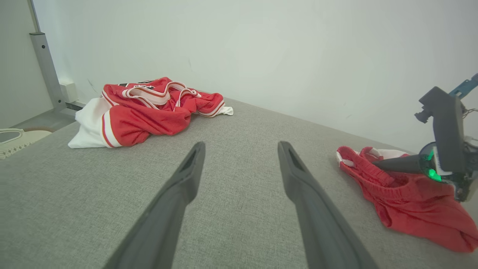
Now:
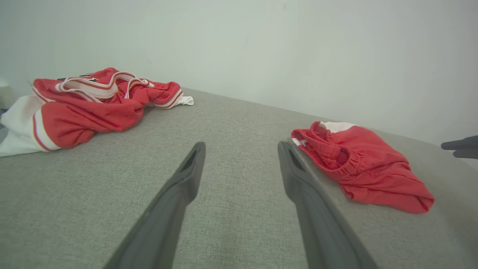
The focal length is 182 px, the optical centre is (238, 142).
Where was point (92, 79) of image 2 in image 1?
[149, 87]
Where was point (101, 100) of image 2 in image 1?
[156, 106]
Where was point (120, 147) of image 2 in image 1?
[169, 150]
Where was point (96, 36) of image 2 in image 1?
[150, 45]
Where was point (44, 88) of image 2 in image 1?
[112, 92]
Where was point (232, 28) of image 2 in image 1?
[274, 42]
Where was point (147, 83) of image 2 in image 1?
[195, 93]
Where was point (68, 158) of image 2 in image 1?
[127, 156]
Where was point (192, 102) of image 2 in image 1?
[231, 112]
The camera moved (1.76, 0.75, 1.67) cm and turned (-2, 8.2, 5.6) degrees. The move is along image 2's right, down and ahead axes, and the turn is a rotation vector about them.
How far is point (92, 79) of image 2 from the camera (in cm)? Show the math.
Same point in image 1: (149, 87)
Lens distortion: too large to triangulate
Depth ≈ 29.7 cm
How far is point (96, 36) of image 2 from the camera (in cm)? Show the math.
Same point in image 1: (150, 45)
Lens distortion: too large to triangulate
Depth ≈ 55.4 cm
